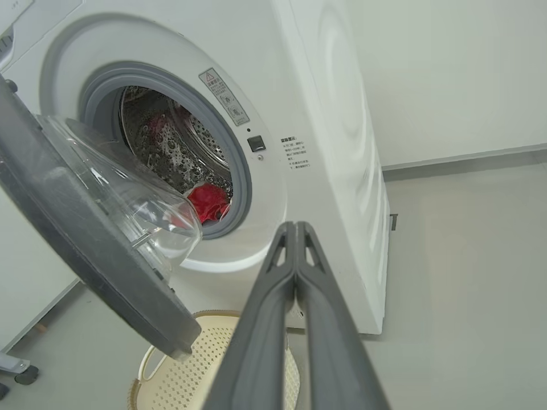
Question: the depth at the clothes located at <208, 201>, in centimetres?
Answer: 64.7 centimetres

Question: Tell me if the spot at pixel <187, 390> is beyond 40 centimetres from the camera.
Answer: yes

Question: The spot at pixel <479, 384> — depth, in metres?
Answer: 0.433 metres

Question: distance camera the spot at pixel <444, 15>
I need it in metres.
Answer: 0.716 metres

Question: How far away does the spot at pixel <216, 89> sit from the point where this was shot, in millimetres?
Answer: 396 millimetres

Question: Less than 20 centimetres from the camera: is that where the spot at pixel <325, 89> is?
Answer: no

